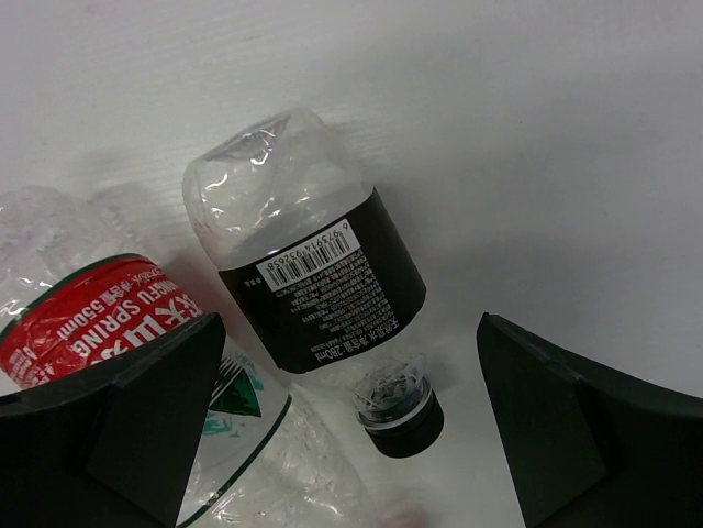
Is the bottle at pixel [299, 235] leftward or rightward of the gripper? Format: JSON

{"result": "left"}

